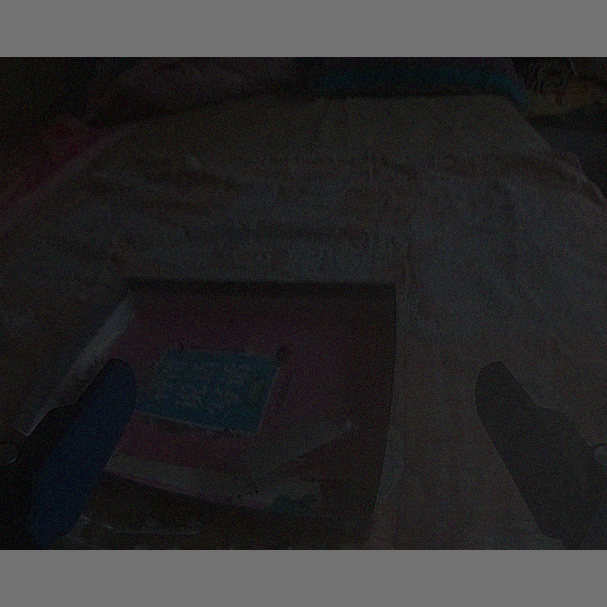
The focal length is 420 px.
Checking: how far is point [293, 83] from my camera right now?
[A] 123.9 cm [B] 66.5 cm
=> A
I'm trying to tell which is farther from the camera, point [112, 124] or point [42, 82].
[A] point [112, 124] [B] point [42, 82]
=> B
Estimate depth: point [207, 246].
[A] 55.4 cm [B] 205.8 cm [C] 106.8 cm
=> A
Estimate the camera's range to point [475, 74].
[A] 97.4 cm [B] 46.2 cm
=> A
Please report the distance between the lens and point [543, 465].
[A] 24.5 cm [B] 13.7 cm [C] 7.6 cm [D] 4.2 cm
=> C
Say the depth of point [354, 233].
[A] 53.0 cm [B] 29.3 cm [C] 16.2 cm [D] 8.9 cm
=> A
